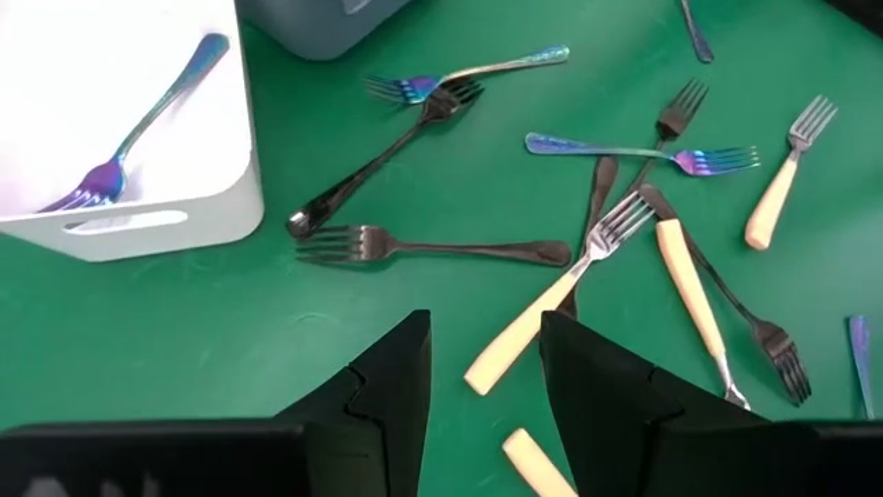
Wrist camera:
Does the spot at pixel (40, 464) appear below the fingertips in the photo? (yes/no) Yes.
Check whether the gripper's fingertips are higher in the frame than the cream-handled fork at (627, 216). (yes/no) No.
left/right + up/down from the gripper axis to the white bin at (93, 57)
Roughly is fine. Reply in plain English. You'd go 10 inches to the left and 3 inches up.
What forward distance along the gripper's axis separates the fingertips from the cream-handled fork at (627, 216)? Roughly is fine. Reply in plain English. I'd say 10 inches.
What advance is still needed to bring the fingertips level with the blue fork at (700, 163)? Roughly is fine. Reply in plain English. The blue fork at (700, 163) is 12 inches ahead.
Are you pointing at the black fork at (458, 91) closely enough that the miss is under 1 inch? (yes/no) no
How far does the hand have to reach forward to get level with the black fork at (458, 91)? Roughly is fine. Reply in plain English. Around 12 inches forward.
